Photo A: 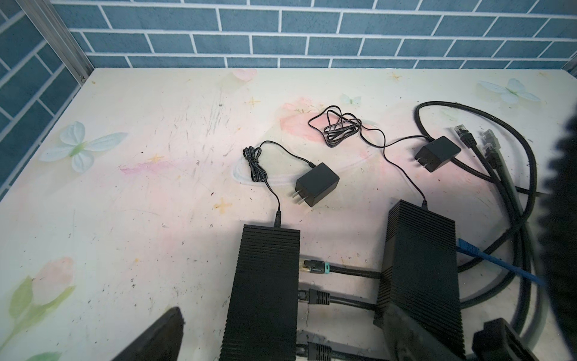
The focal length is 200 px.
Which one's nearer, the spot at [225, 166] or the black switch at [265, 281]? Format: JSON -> {"result": "black switch at [265, 281]"}
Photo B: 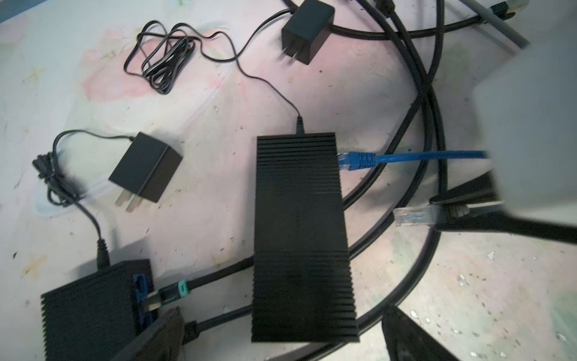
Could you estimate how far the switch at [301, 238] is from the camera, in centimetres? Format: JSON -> {"result_cm": 14.1}
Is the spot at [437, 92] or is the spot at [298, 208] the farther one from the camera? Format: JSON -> {"result": "spot at [437, 92]"}
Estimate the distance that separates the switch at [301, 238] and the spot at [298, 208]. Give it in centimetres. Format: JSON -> {"result_cm": 2.0}
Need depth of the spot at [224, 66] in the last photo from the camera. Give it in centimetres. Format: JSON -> {"result_cm": 23.7}
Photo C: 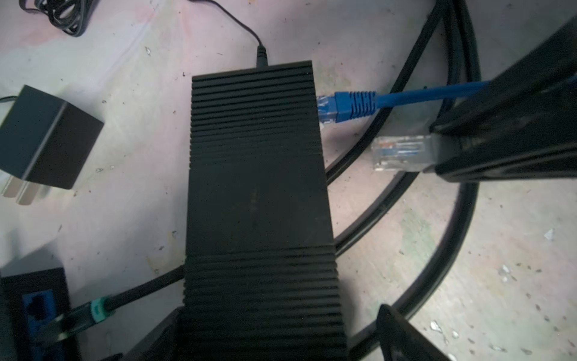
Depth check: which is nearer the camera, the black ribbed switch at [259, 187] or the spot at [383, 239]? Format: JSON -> {"result": "black ribbed switch at [259, 187]"}
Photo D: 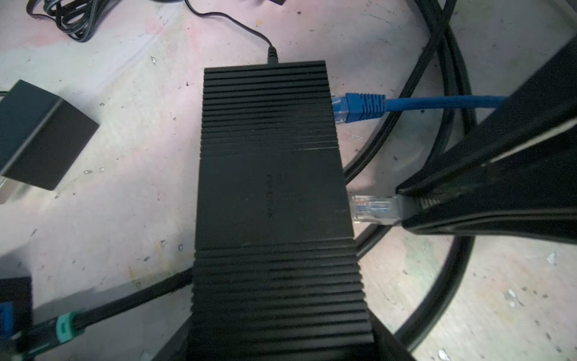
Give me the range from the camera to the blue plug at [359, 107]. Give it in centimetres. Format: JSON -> {"result_cm": 10.5}
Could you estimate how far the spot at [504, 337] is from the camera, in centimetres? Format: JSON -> {"result_cm": 9.7}
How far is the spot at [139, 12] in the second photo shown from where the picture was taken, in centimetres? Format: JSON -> {"result_cm": 27.1}
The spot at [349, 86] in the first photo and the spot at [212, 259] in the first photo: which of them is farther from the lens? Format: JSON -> {"result": "spot at [349, 86] in the first photo"}
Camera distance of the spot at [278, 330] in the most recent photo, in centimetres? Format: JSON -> {"result_cm": 5.9}
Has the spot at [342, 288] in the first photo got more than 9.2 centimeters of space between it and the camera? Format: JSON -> {"result": true}
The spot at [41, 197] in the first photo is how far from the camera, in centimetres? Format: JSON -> {"result_cm": 26.0}
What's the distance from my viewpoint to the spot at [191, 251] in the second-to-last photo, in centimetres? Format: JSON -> {"result_cm": 8.6}
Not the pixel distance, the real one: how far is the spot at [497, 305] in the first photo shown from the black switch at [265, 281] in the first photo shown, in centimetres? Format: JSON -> {"result_cm": 26.3}
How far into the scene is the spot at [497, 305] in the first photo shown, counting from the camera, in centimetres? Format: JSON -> {"result_cm": 22.7}
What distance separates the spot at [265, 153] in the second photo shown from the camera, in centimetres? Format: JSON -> {"result_cm": 16.6}
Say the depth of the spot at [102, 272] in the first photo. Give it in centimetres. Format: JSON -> {"result_cm": 21.3}
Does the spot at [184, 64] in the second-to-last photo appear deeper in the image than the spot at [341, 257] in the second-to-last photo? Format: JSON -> {"result": true}
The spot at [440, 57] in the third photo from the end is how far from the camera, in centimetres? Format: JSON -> {"result_cm": 21.0}
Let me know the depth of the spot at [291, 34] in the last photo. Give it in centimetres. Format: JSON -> {"result_cm": 16.4}
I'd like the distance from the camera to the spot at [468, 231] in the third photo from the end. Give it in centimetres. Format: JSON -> {"result_cm": 11.5}
